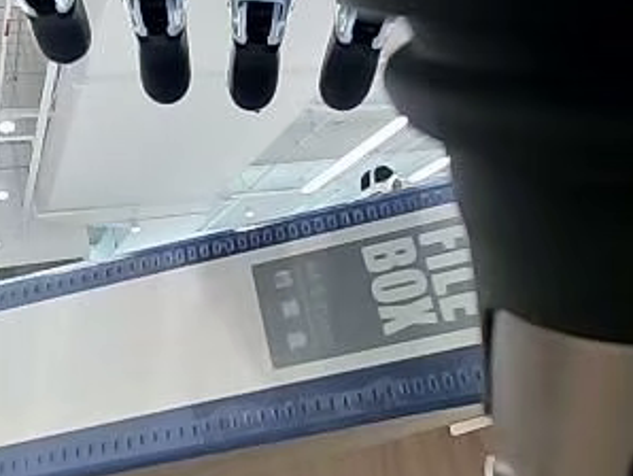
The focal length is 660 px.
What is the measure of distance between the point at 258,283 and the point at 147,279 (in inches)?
0.75

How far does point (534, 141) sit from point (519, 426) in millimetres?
35

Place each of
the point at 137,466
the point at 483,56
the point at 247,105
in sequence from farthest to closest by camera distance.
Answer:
1. the point at 247,105
2. the point at 137,466
3. the point at 483,56

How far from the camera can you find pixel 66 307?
0.108m

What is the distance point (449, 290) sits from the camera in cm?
11.1

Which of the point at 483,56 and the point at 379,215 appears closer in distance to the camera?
the point at 483,56

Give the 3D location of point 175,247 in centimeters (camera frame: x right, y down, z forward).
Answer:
(-2.4, 0.2, 11.3)

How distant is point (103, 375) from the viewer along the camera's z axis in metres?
0.105

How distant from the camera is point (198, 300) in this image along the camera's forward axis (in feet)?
0.358

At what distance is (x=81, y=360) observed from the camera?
10.6cm

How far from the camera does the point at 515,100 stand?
6.1 centimetres

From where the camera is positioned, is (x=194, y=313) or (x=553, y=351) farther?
(x=194, y=313)

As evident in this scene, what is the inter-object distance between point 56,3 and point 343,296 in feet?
0.344

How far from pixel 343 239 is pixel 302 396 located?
0.027 meters

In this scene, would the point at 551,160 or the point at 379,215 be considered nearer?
the point at 551,160

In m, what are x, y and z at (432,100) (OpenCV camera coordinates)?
(0.011, -0.013, 0.067)

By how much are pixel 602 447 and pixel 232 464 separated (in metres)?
0.057

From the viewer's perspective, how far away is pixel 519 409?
3.13 inches

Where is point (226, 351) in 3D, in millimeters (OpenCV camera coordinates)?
(-15, 19, 107)

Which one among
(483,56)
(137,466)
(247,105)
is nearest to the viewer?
(483,56)

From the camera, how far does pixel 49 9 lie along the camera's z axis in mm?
158

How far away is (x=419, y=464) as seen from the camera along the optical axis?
567 mm

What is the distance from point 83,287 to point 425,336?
57 mm
